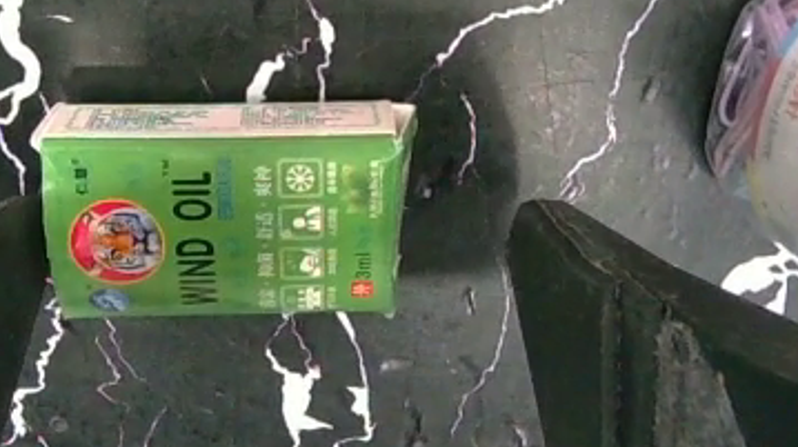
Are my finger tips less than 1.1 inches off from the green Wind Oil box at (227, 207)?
yes
